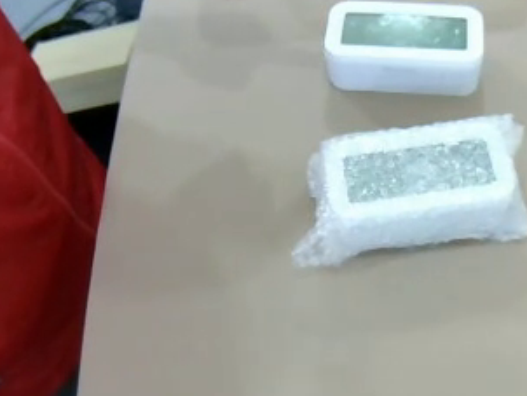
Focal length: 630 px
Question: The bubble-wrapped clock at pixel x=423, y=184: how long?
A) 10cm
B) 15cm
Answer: B

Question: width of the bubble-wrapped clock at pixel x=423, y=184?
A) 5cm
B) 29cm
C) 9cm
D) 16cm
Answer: C

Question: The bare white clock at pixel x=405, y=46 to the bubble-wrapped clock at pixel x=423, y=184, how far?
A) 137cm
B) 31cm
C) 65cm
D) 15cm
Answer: D

